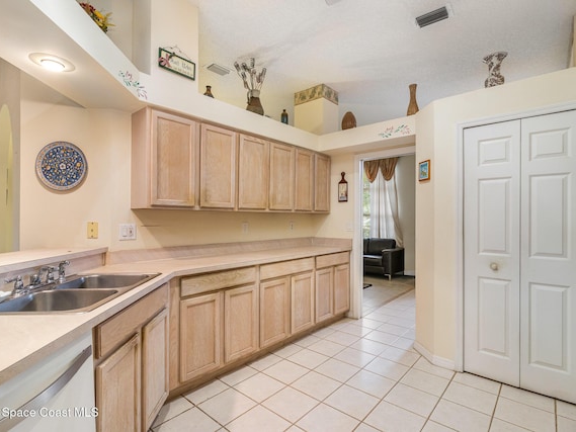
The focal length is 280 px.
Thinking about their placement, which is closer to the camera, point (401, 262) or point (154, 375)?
point (154, 375)

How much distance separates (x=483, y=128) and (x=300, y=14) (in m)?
1.80

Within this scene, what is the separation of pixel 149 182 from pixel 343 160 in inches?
99.1

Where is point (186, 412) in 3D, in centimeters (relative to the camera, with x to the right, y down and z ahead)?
(-68, 132, 190)

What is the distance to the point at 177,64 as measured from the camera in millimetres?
2294

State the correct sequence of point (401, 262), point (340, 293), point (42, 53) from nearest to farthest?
point (42, 53) < point (340, 293) < point (401, 262)

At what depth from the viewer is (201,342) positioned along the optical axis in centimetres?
214

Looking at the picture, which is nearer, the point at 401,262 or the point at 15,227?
the point at 15,227

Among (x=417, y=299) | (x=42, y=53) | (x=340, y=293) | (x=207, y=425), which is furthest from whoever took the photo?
(x=340, y=293)

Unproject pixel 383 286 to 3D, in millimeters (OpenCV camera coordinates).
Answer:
(1802, 1344, 5421)

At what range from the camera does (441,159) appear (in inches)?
99.8

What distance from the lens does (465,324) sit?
244cm

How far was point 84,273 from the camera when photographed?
1.90 m

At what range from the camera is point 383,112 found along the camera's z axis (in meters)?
4.53

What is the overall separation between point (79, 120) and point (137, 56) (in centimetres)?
70

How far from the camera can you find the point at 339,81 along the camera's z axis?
3626mm

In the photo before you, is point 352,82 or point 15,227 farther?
point 352,82

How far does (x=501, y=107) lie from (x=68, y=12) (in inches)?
114

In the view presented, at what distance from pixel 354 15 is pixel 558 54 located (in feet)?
7.39

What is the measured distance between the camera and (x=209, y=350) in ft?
7.16

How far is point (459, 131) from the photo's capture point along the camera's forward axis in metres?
2.44

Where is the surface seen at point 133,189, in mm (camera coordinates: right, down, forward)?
(-1263, -214, 2306)

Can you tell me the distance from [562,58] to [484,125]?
169 cm
